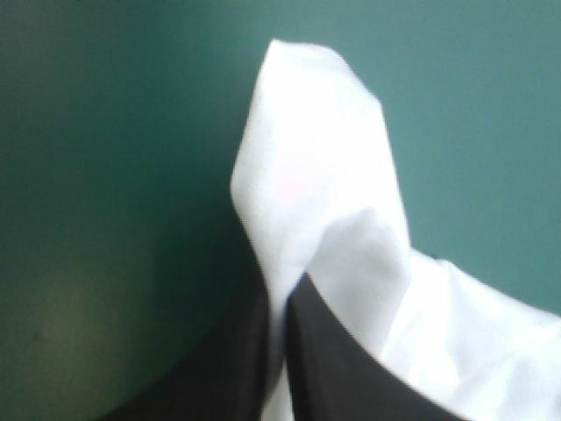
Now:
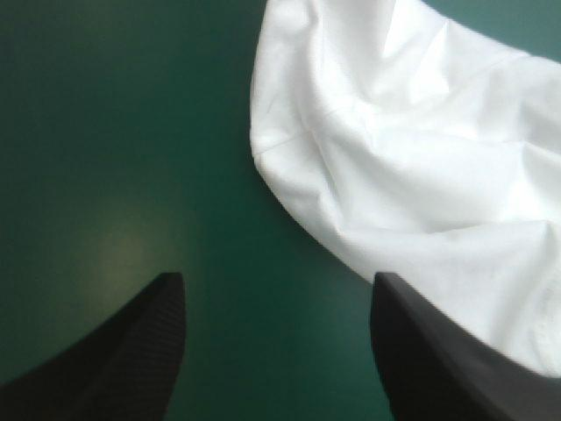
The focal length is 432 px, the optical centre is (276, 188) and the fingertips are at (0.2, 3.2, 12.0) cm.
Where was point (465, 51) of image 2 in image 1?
[480, 321]
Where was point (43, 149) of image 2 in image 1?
out of view
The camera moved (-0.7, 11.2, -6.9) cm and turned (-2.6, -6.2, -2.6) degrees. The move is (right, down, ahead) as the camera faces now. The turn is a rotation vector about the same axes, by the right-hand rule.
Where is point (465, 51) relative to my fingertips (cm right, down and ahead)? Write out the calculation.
Match in image 1: (480, 321)
Lens distortion: small
Without the rotation = (480, 321) rotated by (2.6, 6.2, 2.6) degrees = (531, 317)
Parallax in y = 317 - 51 = 266 px
Pixels from centre = 317 - 188 = 129 px
Depth = (focal length * move down - pixels from centre * move ahead) / parallax = (432 * 11.2 - 129 * (-6.9)) / 266 = (4838.4 - (-890.1)) / 266 = 5728.5 / 266 = 21.5 cm
Right of the camera = (x - centre x) * depth / focal length = (465 - 276) * 21.5 / 432 = 9.4 cm
Down from the camera = (y - centre y) * depth / focal length = (51 - 188) * 21.5 / 432 = -6.8 cm
Offset = (right, down, depth) - fingertips = (9.4, -6.8, 21.5) - (0.2, 3.2, 12.0) = (9.2, -10.0, 9.5) cm
Between the fingers? no
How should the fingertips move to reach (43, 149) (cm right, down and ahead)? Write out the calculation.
Match in image 1: out of view, so can't triangulate
Estimated depth ~ 24.2 cm
Right of the camera ~ -12.9 cm
Down from the camera ~ -2.2 cm
Offset = (right, down, depth) - fingertips = (-12.9, -2.2, 24.2) - (0.2, 3.2, 12.0) = (-13.1, -5.4, 12.2) cm
Between the fingers? no
